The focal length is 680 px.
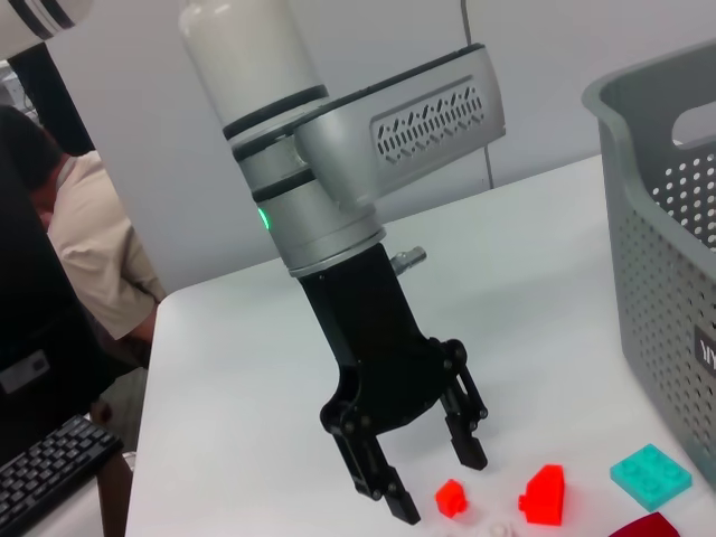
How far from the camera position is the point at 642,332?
403 millimetres

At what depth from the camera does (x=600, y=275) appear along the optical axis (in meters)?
0.558

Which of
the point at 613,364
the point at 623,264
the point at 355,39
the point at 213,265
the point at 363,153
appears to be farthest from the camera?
the point at 213,265

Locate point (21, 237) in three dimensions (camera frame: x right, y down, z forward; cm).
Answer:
(-33.1, -3.3, 66.0)

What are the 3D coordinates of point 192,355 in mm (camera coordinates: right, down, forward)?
(-154, 74, 610)

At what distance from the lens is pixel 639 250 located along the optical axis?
0.373m

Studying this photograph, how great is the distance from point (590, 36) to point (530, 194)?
16.2 centimetres

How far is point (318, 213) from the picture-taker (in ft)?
1.082

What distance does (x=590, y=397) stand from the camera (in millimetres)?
451

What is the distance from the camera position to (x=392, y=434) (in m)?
0.467

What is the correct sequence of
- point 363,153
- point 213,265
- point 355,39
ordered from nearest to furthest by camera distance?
1. point 363,153
2. point 355,39
3. point 213,265

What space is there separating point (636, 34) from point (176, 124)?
0.462m

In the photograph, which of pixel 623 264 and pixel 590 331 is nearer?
pixel 623 264

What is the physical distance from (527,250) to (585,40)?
228 mm

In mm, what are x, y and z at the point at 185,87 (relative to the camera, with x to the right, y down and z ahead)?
(-169, -174, 643)

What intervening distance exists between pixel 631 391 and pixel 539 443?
0.240ft

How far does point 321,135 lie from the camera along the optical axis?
0.306 meters

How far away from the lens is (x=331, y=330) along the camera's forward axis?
1.138ft

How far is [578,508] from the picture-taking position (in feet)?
1.262

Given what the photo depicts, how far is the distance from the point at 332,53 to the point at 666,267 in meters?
0.408

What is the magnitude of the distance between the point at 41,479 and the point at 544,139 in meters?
0.685

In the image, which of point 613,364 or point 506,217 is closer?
point 613,364

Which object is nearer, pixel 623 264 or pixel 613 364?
pixel 623 264
